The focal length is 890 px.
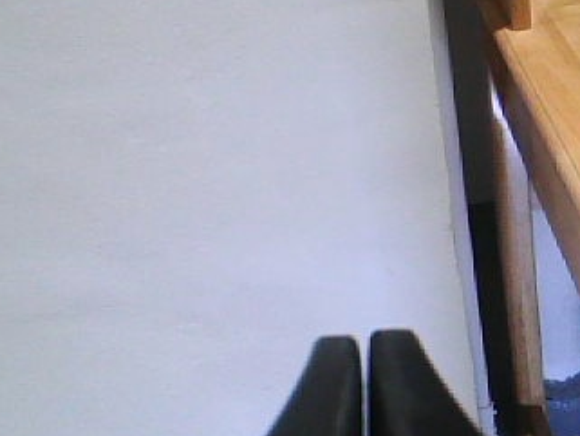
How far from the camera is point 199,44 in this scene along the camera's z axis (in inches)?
28.23

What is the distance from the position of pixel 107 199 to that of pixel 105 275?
82 millimetres

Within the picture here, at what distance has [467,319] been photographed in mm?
871

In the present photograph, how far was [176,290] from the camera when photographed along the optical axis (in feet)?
2.79

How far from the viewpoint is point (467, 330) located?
0.87 m

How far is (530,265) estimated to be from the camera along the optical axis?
1.08 metres

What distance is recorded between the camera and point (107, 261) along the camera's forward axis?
833mm

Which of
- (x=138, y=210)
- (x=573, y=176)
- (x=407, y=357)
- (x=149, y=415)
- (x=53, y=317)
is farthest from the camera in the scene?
(x=149, y=415)

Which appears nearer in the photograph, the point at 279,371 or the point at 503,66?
the point at 503,66

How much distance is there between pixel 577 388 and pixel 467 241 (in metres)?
0.53

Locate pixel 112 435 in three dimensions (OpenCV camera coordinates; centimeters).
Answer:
(-17.9, 22.0, 94.8)

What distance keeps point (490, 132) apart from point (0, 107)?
525 mm

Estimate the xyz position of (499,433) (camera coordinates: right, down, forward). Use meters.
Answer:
(0.280, 0.287, 1.198)

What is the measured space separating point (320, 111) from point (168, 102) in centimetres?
12.5

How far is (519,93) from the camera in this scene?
64.0 centimetres

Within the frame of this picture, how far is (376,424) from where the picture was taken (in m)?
0.10

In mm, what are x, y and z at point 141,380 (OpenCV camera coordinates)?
(-144, 160, 909)

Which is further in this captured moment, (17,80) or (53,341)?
(53,341)

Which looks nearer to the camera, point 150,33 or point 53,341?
point 150,33

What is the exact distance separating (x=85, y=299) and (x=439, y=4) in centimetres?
42.2

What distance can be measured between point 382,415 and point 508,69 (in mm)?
622

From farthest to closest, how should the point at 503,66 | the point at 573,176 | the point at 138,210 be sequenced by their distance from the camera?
the point at 138,210 > the point at 503,66 > the point at 573,176

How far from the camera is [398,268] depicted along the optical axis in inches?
32.86
